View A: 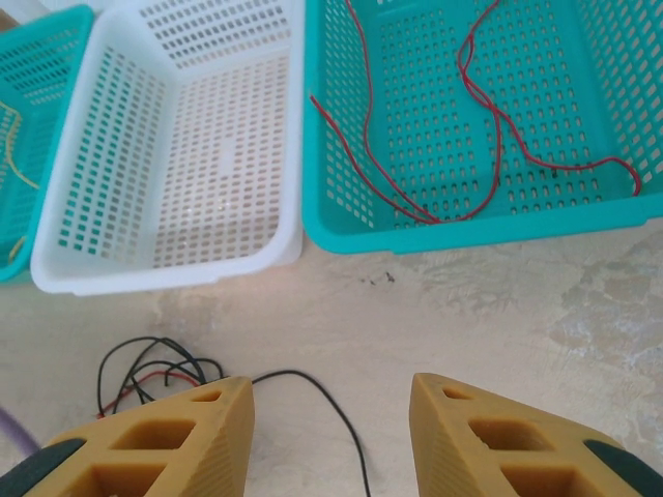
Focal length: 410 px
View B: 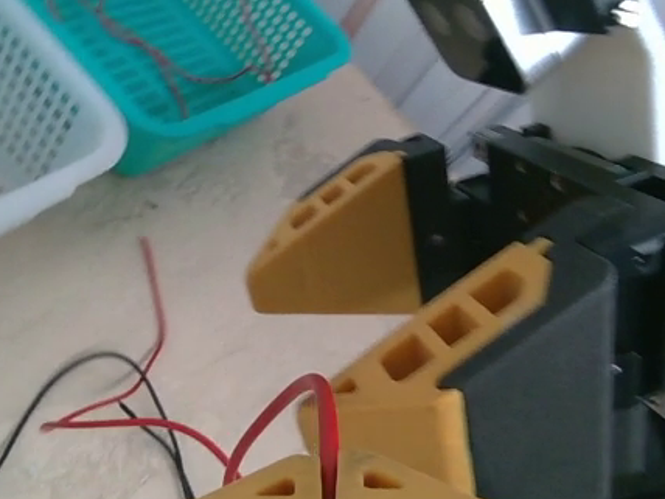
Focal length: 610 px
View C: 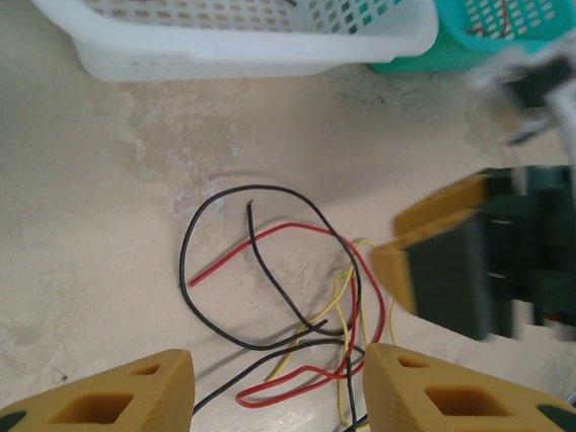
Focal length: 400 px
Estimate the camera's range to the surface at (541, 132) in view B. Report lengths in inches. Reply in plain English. As far as I can tell, the surface at (541, 132) in view B is 7.2 inches from the camera.
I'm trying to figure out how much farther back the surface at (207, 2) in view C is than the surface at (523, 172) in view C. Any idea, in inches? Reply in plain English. Along the optical axis, the surface at (207, 2) in view C lies beyond the surface at (523, 172) in view C by 3.8 inches.
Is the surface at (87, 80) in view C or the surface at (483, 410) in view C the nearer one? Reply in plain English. Looking at the surface at (87, 80) in view C and the surface at (483, 410) in view C, what sits nearer the lens is the surface at (483, 410) in view C.
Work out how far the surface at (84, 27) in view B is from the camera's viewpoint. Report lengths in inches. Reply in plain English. The range from the camera to the surface at (84, 27) in view B is 21.9 inches.
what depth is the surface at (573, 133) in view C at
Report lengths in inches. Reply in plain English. The range from the camera to the surface at (573, 133) in view C is 6.6 inches.
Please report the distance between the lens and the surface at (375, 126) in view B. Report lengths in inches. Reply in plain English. The surface at (375, 126) in view B appears at a camera distance of 28.0 inches.
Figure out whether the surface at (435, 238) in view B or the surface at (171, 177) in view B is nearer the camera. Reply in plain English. In the depth comparison of the surface at (171, 177) in view B and the surface at (435, 238) in view B, the closer one is the surface at (435, 238) in view B.
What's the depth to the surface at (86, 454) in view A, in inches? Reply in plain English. Measured from the camera, the surface at (86, 454) in view A is 2.4 inches away.
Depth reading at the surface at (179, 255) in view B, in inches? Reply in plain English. Relative to the camera, the surface at (179, 255) in view B sits at a depth of 19.1 inches.
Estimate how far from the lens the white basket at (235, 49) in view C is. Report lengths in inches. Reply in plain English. The camera sees the white basket at (235, 49) in view C at a depth of 7.5 inches.
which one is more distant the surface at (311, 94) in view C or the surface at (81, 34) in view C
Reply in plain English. For the surface at (311, 94) in view C versus the surface at (81, 34) in view C, the deeper object is the surface at (311, 94) in view C.
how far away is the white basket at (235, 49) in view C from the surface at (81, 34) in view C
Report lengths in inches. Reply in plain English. The surface at (81, 34) in view C and the white basket at (235, 49) in view C sit about 2.7 inches from each other.
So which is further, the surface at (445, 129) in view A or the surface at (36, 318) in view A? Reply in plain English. Between the surface at (445, 129) in view A and the surface at (36, 318) in view A, the one lying at greater depth is the surface at (36, 318) in view A.
